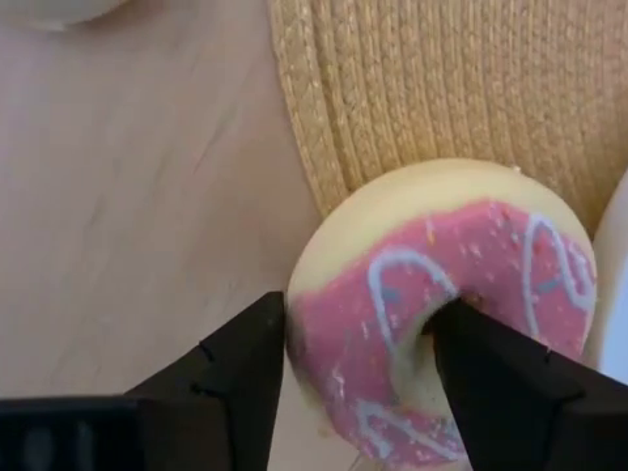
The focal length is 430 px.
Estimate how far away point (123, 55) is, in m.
0.094
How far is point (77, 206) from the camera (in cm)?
10.5
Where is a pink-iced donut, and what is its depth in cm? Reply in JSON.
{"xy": [454, 228], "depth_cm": 8.9}
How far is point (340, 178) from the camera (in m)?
0.112
